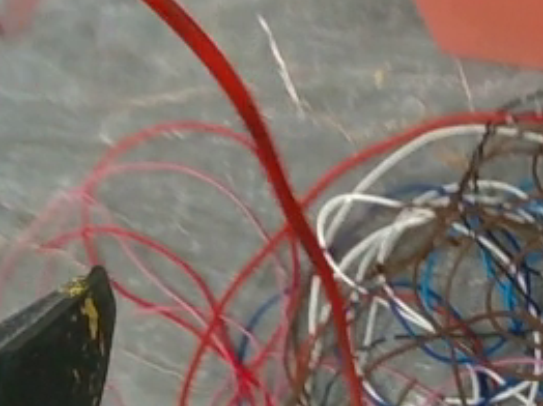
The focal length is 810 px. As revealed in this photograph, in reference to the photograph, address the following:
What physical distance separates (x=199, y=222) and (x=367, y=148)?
0.086 meters

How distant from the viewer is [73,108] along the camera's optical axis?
442mm

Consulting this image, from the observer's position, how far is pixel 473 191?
0.328 metres

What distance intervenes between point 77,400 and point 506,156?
240 mm

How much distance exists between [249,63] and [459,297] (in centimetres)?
16.3

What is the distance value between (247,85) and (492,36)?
126 mm

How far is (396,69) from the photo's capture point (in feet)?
1.209

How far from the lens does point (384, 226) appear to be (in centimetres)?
34.0

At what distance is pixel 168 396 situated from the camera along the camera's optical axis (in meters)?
0.354

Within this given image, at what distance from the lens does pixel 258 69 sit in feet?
1.316

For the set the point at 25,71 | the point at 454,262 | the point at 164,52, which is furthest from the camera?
the point at 25,71

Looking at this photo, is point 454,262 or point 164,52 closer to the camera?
point 454,262

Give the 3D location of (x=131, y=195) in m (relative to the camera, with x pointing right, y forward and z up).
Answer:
(-0.067, 0.404, 0.004)

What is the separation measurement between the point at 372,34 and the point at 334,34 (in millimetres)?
19

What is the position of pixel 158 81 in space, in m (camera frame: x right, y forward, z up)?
(-0.057, 0.425, 0.063)

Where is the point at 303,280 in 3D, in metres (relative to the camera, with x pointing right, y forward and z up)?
(0.014, 0.345, -0.033)

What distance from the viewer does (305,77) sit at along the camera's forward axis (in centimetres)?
38.8

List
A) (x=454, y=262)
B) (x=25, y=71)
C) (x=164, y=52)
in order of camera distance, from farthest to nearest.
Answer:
(x=25, y=71) > (x=164, y=52) > (x=454, y=262)

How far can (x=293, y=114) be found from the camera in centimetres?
38.2

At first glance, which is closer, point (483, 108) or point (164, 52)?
point (483, 108)

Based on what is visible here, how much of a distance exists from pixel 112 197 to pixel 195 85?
6.9 cm

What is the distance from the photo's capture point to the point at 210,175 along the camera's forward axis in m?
0.389
